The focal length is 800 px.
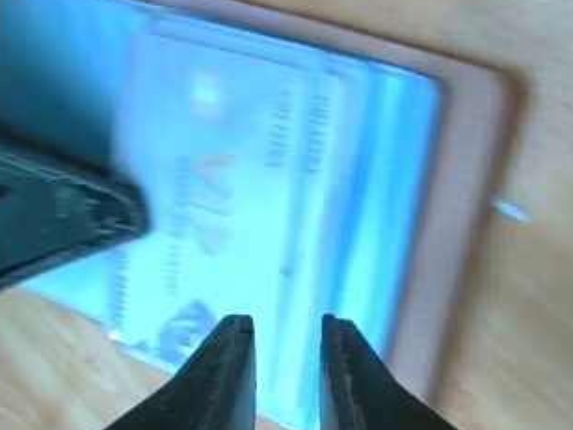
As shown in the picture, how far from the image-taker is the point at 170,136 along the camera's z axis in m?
0.201

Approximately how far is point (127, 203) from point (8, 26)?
7.4 centimetres

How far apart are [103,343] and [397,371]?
0.106m

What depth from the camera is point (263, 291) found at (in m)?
0.197

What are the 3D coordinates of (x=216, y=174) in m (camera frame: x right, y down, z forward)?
(-0.017, -0.010, 0.196)

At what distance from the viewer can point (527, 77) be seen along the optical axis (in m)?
0.160

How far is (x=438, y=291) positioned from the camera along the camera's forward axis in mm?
181

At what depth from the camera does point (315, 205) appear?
18.3 centimetres

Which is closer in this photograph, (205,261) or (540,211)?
(540,211)

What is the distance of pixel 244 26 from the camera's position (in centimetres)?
19.2

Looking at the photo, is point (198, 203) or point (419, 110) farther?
point (198, 203)

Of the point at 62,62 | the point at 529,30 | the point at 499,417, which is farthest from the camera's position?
the point at 62,62

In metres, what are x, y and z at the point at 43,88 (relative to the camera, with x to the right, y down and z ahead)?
(-0.070, -0.036, 0.230)

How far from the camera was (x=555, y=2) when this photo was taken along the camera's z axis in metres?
0.154

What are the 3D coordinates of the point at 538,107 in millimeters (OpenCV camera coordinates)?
(50, -21, 160)

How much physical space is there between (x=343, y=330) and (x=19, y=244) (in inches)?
4.24

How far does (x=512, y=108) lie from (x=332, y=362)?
0.075 meters

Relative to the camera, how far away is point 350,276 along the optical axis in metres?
0.182

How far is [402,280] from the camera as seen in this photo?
0.181m

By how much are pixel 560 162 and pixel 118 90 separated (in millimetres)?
113

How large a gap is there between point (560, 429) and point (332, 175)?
0.074m

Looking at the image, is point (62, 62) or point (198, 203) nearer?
point (198, 203)

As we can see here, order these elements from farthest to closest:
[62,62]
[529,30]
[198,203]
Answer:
[62,62] → [198,203] → [529,30]
